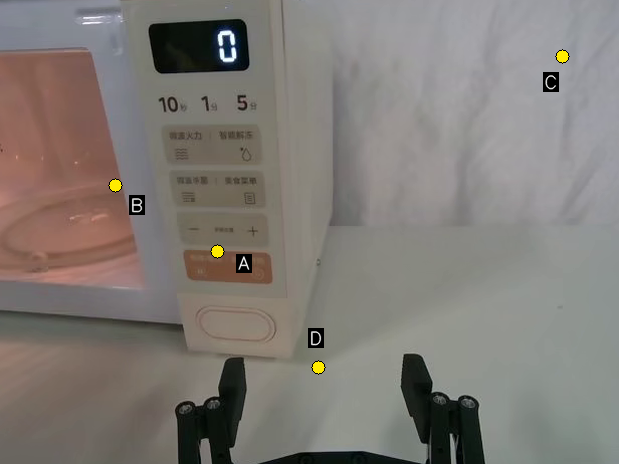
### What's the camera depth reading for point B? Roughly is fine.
Approx. 22 inches.

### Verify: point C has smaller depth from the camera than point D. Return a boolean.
False

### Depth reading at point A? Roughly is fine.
Approx. 10 inches.

